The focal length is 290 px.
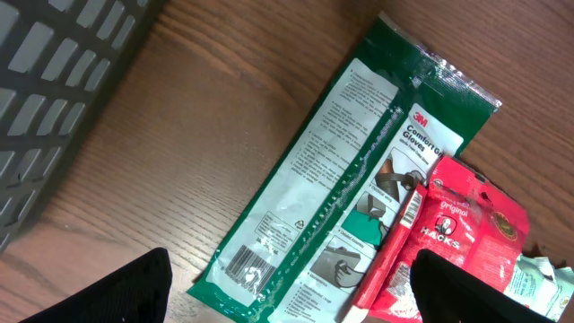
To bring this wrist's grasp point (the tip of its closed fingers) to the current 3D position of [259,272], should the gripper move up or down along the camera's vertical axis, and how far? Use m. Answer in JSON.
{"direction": "down", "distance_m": 0.064}

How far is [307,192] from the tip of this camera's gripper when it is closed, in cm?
16.4

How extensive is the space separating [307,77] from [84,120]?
0.190 meters

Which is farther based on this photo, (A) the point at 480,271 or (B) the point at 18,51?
(A) the point at 480,271

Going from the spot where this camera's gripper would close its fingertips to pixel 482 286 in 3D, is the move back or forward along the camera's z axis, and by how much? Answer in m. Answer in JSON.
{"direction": "back", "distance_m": 0.028}

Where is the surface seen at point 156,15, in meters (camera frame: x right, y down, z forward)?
(-0.120, -0.132, 0.260)

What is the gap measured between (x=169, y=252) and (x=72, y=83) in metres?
0.161

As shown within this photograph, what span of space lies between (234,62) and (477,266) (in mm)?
282

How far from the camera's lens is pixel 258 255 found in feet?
0.846

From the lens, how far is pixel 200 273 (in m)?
0.272

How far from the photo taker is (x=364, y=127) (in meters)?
0.260

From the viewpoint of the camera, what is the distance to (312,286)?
26.0cm

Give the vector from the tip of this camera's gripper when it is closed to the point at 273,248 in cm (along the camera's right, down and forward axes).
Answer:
(-1.3, 4.3, 16.2)

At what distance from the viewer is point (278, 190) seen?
25.8 centimetres

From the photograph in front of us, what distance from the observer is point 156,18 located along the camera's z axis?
0.260 metres

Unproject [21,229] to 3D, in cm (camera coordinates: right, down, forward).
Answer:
(-23.7, 5.9, 25.4)

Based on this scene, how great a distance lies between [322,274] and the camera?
0.853 ft

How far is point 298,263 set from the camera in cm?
25.9

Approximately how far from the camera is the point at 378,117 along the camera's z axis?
26.1 centimetres

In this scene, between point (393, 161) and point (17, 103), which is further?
point (393, 161)

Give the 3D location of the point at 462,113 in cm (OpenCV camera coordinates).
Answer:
(15.9, -4.4, 26.6)

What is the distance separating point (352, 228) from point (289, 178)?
2.79 inches

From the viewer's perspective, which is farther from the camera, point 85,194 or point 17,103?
point 85,194

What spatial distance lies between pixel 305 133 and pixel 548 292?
0.277m

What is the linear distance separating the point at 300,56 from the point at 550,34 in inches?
9.95
